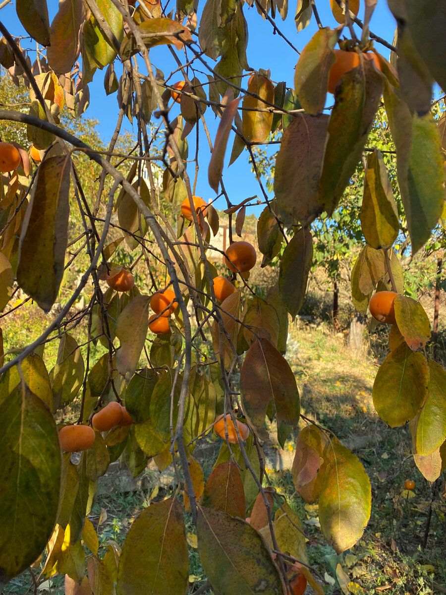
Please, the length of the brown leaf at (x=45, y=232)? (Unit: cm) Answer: 15.6 cm
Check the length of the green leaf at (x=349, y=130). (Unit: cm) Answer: 13.5 cm
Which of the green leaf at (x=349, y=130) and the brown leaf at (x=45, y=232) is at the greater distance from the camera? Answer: the brown leaf
